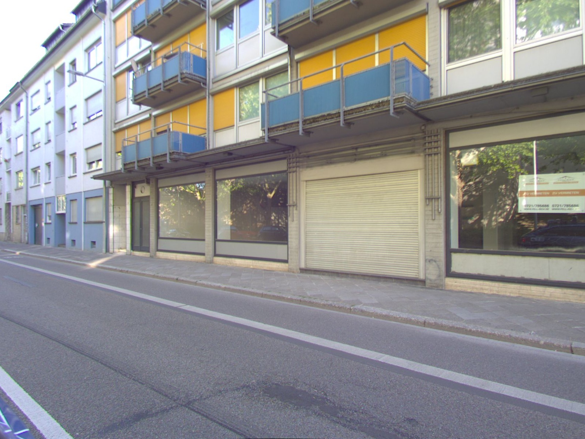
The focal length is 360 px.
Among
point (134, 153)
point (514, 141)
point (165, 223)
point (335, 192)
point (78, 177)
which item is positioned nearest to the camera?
point (514, 141)

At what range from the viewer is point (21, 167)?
2943 centimetres

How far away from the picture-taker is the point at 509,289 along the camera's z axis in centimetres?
718

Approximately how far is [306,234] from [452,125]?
4.59m

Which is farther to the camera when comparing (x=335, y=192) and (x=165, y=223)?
(x=165, y=223)

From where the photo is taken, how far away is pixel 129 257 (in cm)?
1653

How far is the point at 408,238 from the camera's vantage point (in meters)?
8.49

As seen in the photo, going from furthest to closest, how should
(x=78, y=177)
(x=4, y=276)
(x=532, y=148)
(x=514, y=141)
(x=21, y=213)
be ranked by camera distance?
1. (x=21, y=213)
2. (x=78, y=177)
3. (x=4, y=276)
4. (x=532, y=148)
5. (x=514, y=141)

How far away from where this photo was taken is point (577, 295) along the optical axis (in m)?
6.53

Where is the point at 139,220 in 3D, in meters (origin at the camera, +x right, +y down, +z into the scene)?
(-7.05, 0.03, 16.56)

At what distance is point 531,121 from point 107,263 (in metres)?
14.6

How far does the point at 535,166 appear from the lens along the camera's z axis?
42.3 feet

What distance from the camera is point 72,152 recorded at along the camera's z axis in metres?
21.8

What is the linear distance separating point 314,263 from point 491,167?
6.76m

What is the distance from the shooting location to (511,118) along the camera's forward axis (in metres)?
7.24

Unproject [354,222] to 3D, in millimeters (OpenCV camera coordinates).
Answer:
(1594, 70, 9386)

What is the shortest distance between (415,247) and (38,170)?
28894 millimetres

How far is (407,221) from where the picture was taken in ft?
27.9

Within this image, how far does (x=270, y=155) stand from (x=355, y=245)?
148 inches

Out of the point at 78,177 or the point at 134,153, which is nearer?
the point at 134,153

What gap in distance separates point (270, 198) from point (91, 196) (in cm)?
995

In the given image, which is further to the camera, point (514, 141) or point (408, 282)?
point (408, 282)

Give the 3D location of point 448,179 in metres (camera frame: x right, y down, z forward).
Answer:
(3.33, -0.82, 7.91)
